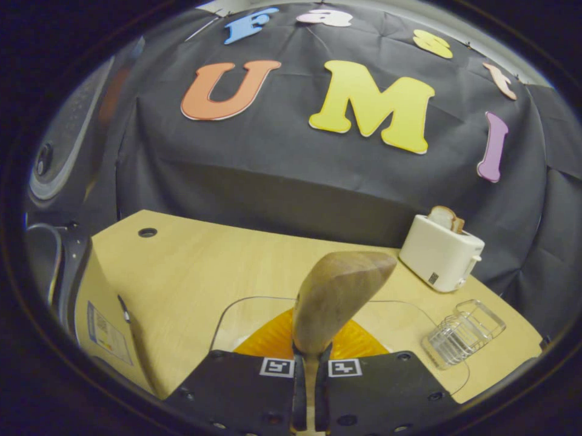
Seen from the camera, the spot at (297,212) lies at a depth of 58.7 cm.
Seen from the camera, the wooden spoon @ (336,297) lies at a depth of 6.9 cm.
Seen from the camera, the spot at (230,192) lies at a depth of 58.8 cm.
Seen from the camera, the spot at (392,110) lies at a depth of 44.6 cm.
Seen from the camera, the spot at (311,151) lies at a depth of 52.1 cm.
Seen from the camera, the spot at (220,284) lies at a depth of 29.0 cm.
